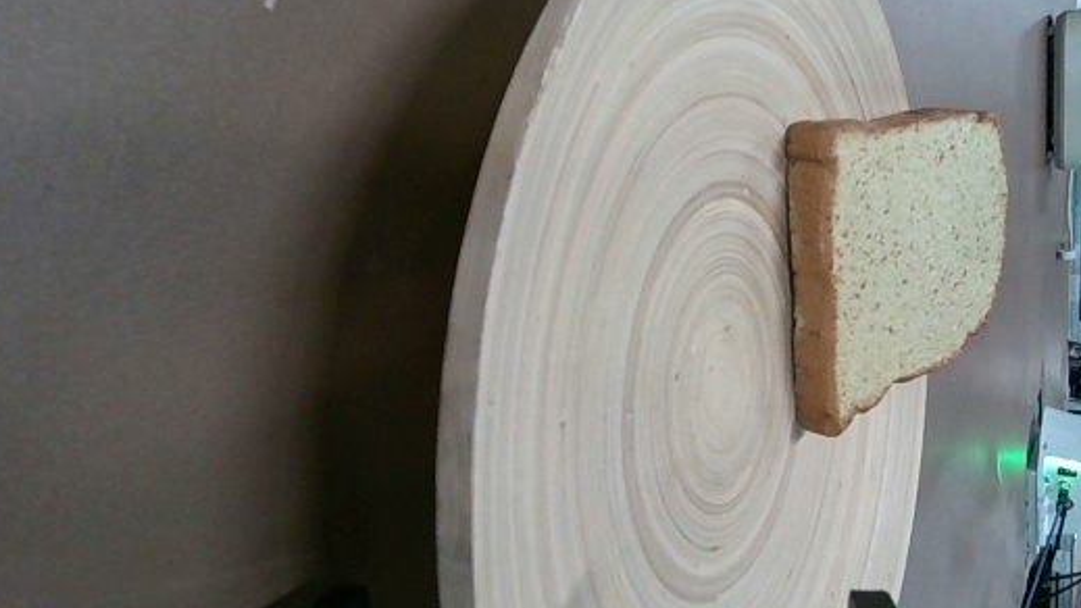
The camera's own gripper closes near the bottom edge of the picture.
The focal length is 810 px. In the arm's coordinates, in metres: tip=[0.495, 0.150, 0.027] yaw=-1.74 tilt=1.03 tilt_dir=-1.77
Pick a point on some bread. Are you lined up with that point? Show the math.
Bread: at (898, 198)
Spot straight below the gripper: (569, 593)
Gap right in the picture: about 0.181 m
Gap up in the picture: about 0.083 m
Picture right, in the arm's axes = (cos(yaw), sin(yaw)) = (cos(-1.74), sin(-1.74)) = (-0.168, -0.986)
Picture up, in the arm's axes = (-sin(yaw), cos(yaw)) = (0.986, -0.168)
Move = gap right * picture right + gap up * picture up = 0.181 * (-0.168, -0.986) + 0.083 * (0.986, -0.168) = (0.051, -0.192) m
New position = tip + move = (0.495, 0.150) + (0.051, -0.192) = (0.546, -0.042) m
Length of the move = sqrt(0.051^2 + (-0.192)^2) = 0.199 m
Lined up (within 0.02 m)? 0.199 >= 0.02, so no
